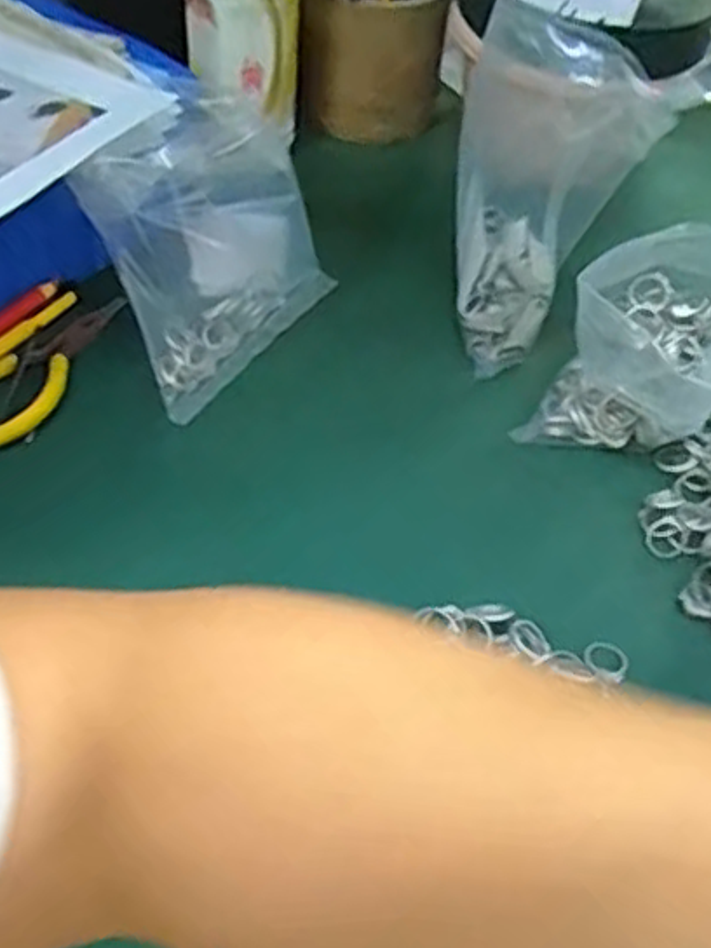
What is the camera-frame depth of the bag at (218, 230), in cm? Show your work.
Edges: (163, 80), (274, 341)
Real size across the view ~ 14.7 cm
Size in the image = sqrt((274 - 163)**2 + (341 - 80)**2) = 284 px
Focal length ~ 980 px
Depth = focal length * real size / size in the image = 980 * 14.7 / 284 = 50.7 cm
